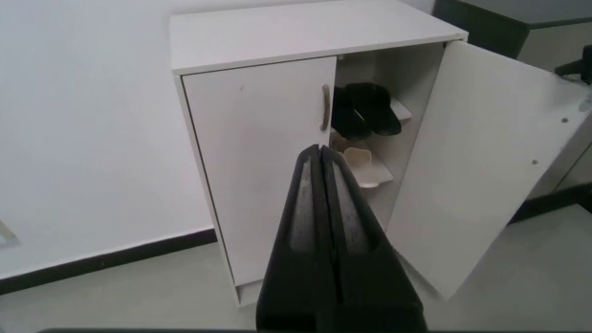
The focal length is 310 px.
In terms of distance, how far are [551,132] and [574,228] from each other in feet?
3.77

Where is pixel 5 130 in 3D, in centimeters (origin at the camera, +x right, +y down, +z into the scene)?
(-74.1, -9.1, 78.9)

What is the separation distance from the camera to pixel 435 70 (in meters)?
0.74

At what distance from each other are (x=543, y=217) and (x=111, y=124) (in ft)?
5.87

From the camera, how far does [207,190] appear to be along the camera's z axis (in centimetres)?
66.4

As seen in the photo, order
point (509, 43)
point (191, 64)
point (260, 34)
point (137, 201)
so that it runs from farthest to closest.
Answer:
point (137, 201)
point (509, 43)
point (260, 34)
point (191, 64)

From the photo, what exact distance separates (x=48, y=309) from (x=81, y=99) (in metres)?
0.81

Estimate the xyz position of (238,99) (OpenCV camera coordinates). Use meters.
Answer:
(-0.104, -0.122, 0.568)

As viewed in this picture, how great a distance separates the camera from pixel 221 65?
516 millimetres

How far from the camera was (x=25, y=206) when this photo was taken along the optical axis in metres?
0.94

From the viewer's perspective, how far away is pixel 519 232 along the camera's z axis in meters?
1.38

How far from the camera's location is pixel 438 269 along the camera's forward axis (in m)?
1.01

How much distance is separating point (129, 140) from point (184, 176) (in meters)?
0.21

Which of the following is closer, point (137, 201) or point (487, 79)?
point (487, 79)

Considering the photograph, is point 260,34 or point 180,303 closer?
point 260,34

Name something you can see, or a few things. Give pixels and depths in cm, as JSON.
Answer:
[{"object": "cabinet", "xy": [262, 118], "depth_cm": 61.3}]

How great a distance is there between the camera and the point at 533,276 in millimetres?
1239

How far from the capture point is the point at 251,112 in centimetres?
59.6
